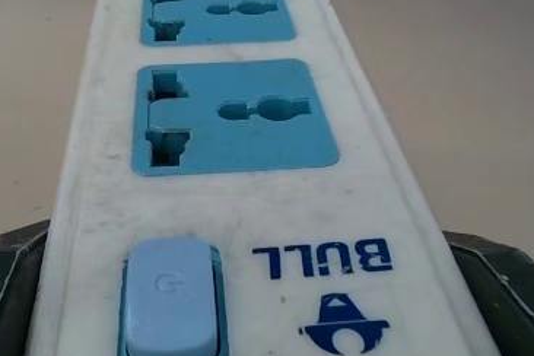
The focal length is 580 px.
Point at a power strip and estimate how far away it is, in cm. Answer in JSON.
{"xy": [257, 318], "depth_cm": 6.8}
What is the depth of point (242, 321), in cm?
6.8
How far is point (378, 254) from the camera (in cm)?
7.2
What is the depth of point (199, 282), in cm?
6.7
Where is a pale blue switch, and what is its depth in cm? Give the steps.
Pixel: (169, 307)
Edge pixels: (124, 304), (215, 304)
Span in the image = 215 - 124 = 91 px
Real span ≈ 1.0 cm
Depth = focal length · real span / span in the image = 580 · 1.0 / 91 = 6.4 cm
